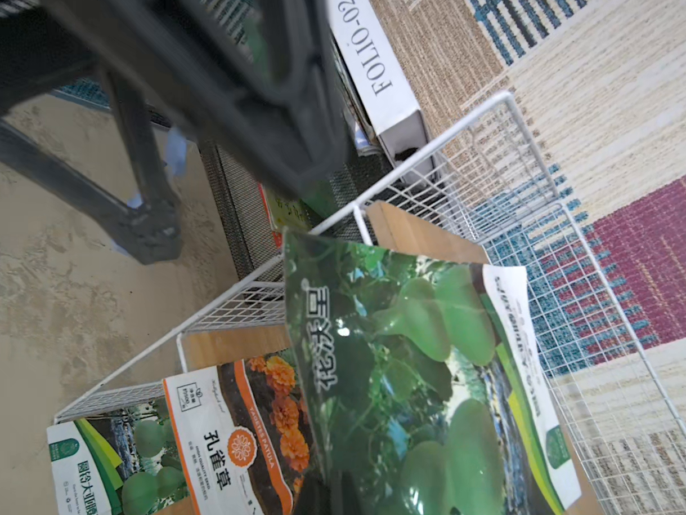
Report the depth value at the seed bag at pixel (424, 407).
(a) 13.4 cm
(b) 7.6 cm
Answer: a
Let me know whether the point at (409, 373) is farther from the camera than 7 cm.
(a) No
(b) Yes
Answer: b
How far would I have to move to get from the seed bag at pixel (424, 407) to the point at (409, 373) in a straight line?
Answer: 1.3 cm
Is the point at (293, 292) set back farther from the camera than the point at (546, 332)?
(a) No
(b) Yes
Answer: a
